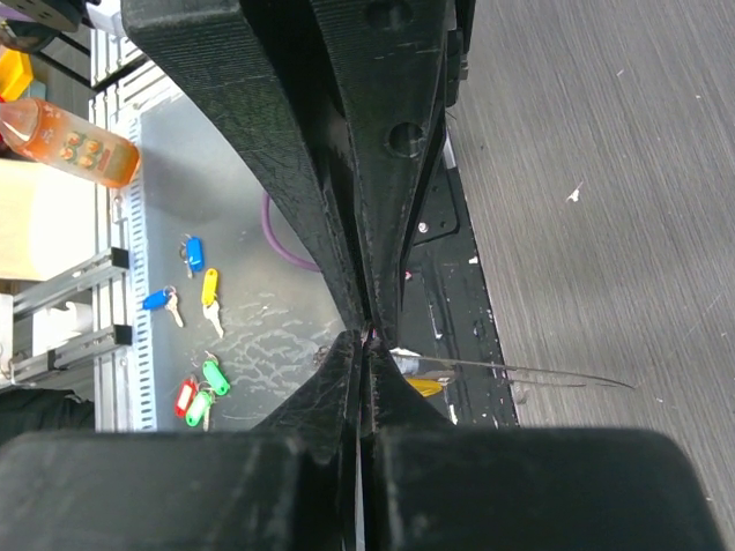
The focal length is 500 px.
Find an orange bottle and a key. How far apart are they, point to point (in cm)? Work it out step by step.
Orange bottle: pixel (49, 135), depth ≈ 63.6 cm
Key: pixel (171, 295), depth ≈ 67.7 cm
Offset in the image plane ≈ 25.1 cm
Depth offset = 67.7 − 63.6 = 4.1 cm
Distance = √(offset in the image plane² + depth offset²) = √(25.1² + 4.1²) = 25.4 cm
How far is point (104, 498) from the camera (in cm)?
3.1
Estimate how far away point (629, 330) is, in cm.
42.1
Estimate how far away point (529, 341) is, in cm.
45.7
